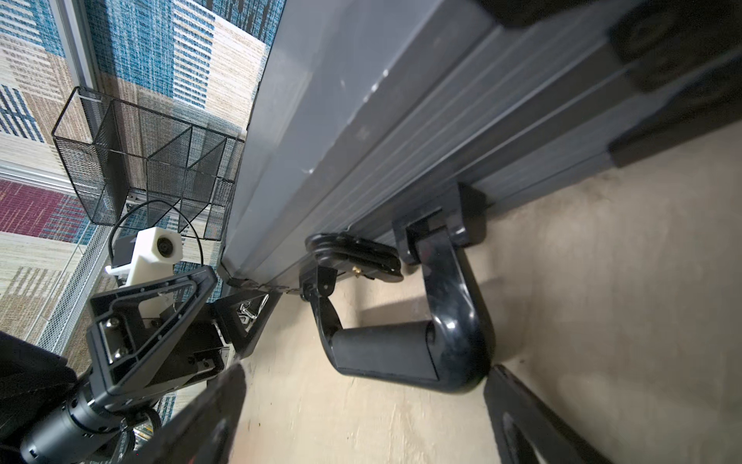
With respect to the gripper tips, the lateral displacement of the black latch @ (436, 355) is 2.6 cm to the right.
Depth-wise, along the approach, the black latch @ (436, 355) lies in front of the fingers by 0.6 cm.
